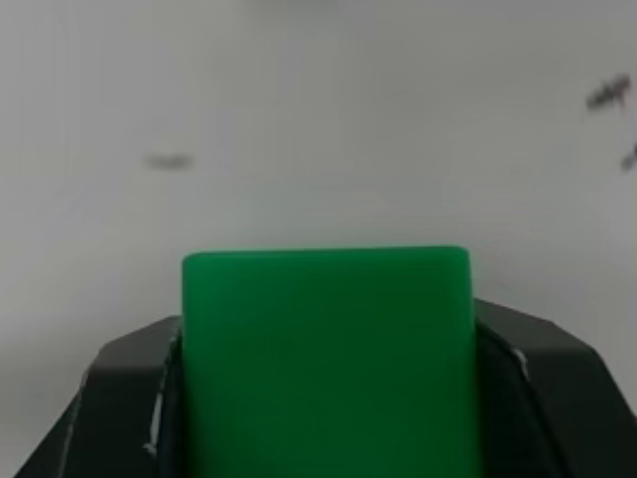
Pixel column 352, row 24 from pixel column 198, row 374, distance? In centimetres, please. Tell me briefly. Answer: 6.1 cm
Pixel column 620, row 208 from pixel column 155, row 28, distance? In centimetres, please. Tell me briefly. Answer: 6.9 cm
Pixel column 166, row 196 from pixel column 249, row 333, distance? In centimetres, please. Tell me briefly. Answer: 3.7 cm
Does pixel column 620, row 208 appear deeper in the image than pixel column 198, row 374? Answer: yes
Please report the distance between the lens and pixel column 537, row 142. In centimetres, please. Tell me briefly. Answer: Maybe 12.0 cm.
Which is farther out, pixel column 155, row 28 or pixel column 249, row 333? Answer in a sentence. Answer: The more distant is pixel column 155, row 28.
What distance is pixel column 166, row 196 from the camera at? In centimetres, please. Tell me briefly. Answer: Approximately 11.1 cm.
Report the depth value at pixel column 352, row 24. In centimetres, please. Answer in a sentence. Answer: I'd estimate 11.9 cm.
